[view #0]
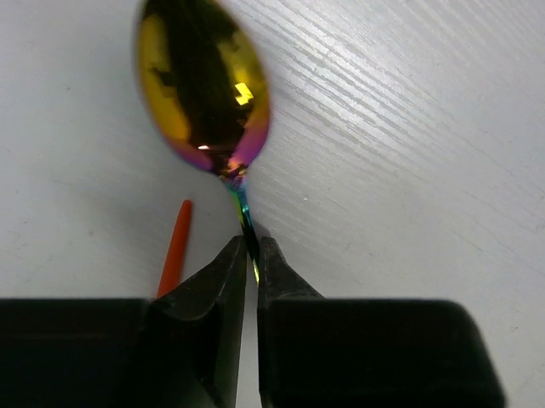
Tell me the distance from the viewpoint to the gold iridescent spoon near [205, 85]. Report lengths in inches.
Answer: ~4.3 in
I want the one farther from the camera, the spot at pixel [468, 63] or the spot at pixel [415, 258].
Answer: the spot at pixel [415, 258]
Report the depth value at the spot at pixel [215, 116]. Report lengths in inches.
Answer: ~4.5 in
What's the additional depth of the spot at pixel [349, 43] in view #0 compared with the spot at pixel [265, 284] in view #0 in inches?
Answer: ~1.2 in
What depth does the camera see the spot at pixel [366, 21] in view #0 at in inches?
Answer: ~4.7 in
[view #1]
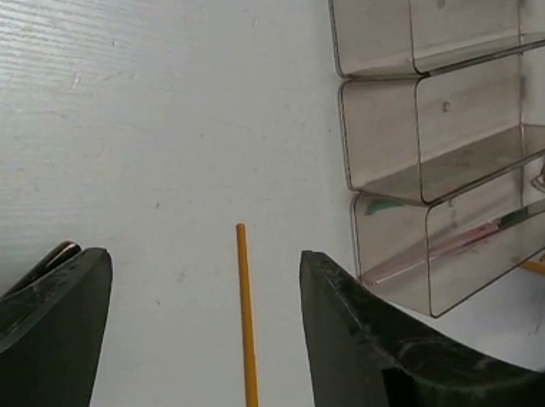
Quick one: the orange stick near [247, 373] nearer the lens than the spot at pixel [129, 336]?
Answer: no
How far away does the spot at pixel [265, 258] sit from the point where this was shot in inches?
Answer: ~13.9 in
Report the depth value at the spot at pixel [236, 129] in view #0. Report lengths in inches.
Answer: ~4.6 in
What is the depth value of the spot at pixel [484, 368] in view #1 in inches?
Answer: ~3.0 in
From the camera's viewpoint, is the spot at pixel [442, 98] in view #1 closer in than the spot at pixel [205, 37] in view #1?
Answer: no
